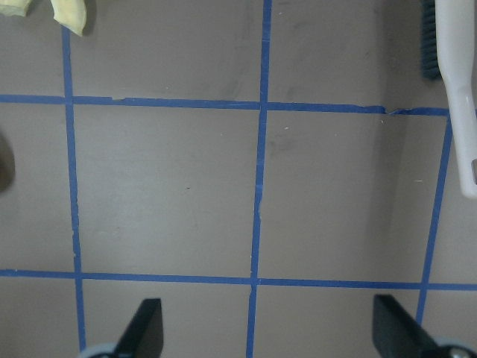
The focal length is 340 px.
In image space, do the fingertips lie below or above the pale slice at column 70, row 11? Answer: below
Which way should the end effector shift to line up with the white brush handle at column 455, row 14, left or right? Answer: right
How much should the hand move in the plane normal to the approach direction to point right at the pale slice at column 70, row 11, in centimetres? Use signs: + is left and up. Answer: (+20.5, +22.6)
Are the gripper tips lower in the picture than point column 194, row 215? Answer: yes
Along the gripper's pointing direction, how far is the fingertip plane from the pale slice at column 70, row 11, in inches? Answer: 9.9
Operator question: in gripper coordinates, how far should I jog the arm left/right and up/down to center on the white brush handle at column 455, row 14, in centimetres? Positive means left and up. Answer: (-21.6, +21.4)
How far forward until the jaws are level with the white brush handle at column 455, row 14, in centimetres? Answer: 22.3
